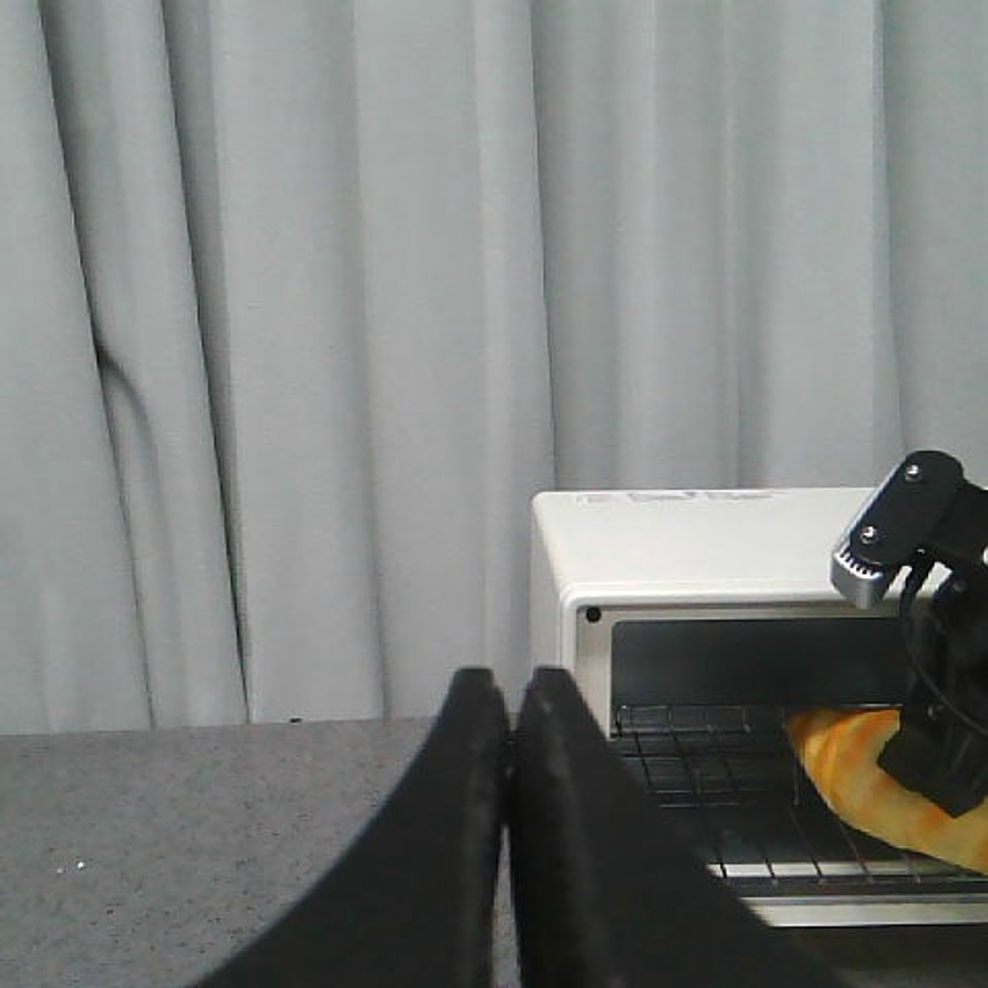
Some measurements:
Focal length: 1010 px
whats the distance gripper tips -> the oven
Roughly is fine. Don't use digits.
Thirty-nine centimetres.

